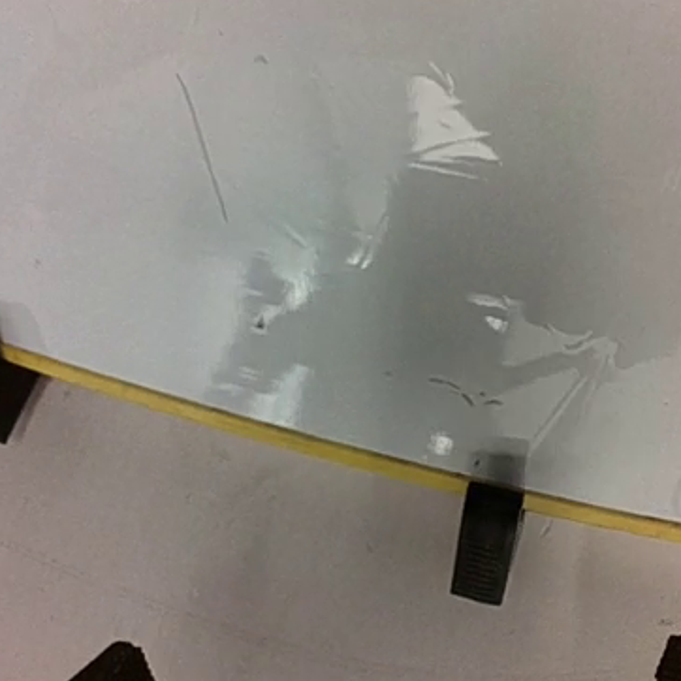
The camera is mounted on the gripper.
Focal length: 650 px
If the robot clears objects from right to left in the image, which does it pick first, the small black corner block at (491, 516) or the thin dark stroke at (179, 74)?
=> the small black corner block
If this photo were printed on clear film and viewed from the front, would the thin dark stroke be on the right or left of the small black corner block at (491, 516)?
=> left
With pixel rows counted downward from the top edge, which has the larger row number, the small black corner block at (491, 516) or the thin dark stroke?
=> the small black corner block
